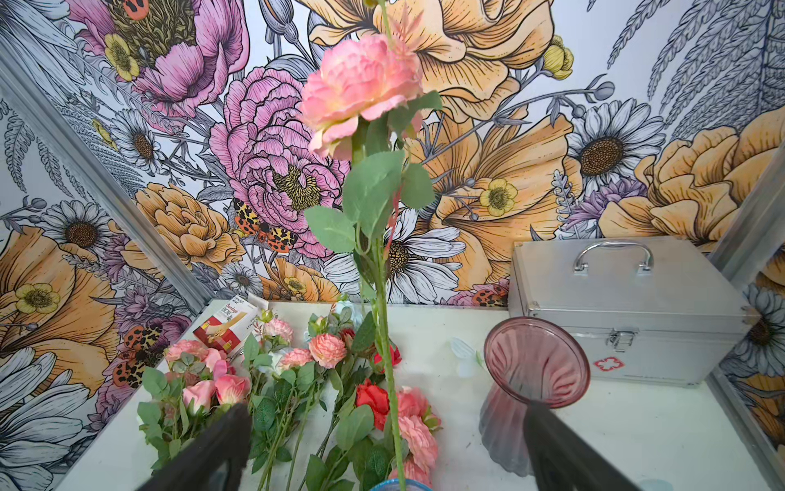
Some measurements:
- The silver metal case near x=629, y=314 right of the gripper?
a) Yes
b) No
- a) Yes
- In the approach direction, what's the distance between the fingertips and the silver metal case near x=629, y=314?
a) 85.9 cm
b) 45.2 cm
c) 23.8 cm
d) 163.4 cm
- c) 23.8 cm
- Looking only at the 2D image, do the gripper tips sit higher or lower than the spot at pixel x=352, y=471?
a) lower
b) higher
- b) higher
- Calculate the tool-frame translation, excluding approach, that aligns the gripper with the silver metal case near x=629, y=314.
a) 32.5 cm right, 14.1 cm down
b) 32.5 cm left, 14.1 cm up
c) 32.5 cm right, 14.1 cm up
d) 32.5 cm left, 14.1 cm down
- a) 32.5 cm right, 14.1 cm down
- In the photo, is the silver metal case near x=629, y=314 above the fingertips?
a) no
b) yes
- b) yes
